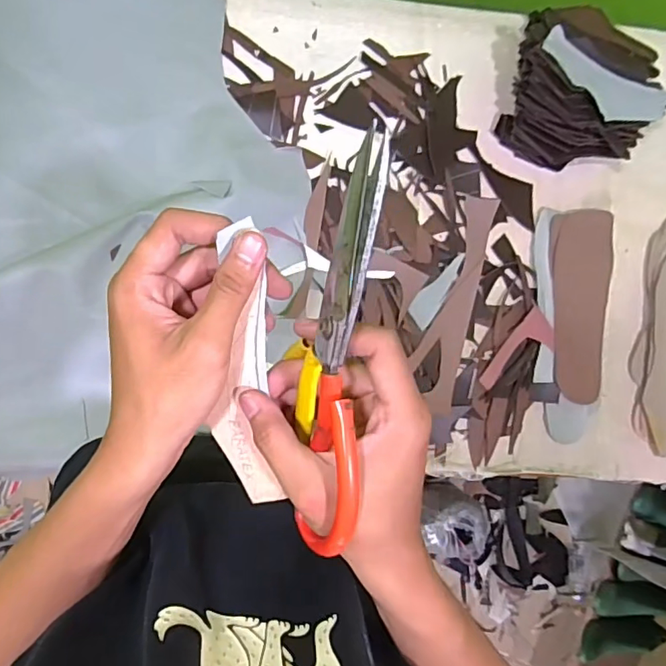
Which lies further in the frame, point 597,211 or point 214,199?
point 597,211

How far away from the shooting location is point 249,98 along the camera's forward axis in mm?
647

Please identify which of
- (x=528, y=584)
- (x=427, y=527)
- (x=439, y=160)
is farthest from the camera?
(x=528, y=584)

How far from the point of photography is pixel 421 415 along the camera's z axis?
272 millimetres

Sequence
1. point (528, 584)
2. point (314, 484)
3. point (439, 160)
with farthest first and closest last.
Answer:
point (528, 584) → point (439, 160) → point (314, 484)

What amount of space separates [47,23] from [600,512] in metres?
1.614

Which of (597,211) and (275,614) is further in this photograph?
(597,211)

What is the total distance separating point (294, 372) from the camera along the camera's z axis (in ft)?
0.976

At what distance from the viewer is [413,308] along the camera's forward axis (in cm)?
68.7

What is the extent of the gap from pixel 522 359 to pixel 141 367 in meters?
0.589

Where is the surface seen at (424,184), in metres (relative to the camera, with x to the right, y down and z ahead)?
(0.107, -0.185, 0.715)

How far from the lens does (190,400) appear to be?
252 millimetres

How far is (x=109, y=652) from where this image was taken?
223 mm

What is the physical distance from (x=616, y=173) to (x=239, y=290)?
2.270 feet

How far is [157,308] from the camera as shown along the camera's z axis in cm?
25.7

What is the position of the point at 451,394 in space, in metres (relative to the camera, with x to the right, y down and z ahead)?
(0.140, 0.079, 0.696)

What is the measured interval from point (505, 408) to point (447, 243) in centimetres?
22.3

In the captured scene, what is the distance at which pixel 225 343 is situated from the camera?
25.4 cm

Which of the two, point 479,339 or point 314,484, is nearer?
point 314,484

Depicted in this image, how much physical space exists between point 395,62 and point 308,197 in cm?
20.7

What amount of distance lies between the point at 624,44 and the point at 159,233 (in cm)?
77.0

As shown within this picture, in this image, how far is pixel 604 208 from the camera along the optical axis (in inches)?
31.05

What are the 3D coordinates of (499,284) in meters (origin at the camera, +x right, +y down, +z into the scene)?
(0.205, -0.059, 0.740)
